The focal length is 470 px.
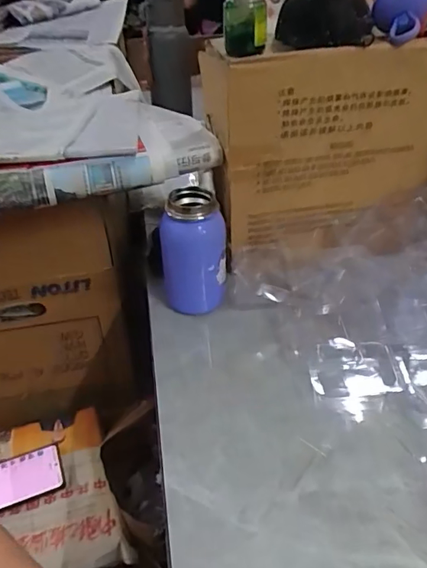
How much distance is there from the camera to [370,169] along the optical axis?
60.2 cm

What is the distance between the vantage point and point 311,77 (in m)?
0.52

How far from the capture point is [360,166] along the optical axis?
596 millimetres

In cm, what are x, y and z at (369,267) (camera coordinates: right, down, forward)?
(19.3, -2.0, 58.2)

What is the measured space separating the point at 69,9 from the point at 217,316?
137.8cm

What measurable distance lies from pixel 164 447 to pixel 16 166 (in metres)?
0.34

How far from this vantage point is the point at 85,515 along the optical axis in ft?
2.19

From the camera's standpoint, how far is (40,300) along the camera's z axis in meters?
0.72

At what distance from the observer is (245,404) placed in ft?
1.58

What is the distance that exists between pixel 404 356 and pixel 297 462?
17.5 centimetres

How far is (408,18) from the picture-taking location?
519 millimetres

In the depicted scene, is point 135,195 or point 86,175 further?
point 135,195

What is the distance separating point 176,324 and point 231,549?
10.84 inches

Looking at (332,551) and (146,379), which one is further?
(146,379)

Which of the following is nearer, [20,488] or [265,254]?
[265,254]

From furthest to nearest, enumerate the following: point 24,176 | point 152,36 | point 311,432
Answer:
1. point 152,36
2. point 24,176
3. point 311,432

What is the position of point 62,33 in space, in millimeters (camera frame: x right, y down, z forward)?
(-430, -713, 1385)

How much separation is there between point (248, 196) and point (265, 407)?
26.1 cm

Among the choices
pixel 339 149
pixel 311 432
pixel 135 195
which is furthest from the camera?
pixel 135 195

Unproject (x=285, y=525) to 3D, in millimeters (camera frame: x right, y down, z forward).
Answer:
(59, 197, 380)

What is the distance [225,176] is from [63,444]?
0.50 metres

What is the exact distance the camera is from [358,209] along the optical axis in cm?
63.0

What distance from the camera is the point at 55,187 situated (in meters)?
0.52
